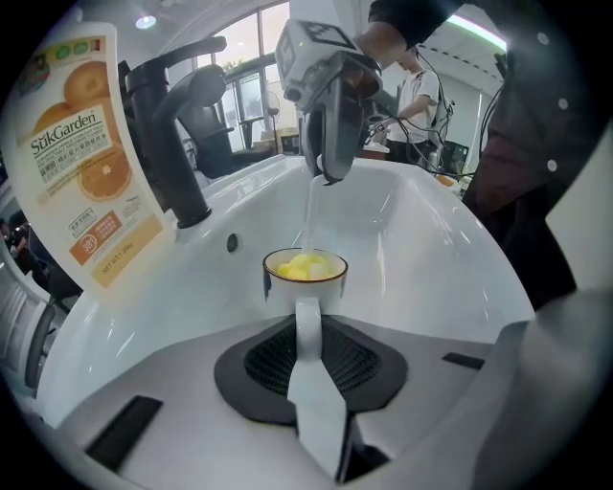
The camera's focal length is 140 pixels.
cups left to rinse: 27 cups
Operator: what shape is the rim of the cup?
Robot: round, like an oval from here
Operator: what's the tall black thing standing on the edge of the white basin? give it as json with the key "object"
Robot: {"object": "faucet"}
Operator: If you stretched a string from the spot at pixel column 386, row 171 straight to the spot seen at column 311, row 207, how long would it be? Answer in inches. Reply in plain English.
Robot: In the real scene, the spot at pixel column 386, row 171 and the spot seen at column 311, row 207 are separated by 9.8 inches, point to point.
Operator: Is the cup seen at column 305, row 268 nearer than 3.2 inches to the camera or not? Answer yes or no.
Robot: no
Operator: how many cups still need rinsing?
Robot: there are 27 cups left to rinse.
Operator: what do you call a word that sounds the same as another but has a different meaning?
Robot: a homophone
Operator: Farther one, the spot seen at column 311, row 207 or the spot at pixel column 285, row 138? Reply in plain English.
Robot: Of the spot seen at column 311, row 207 and the spot at pixel column 285, row 138, the one with the larger depth is the spot at pixel column 285, row 138.
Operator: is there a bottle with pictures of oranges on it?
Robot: yes, there is
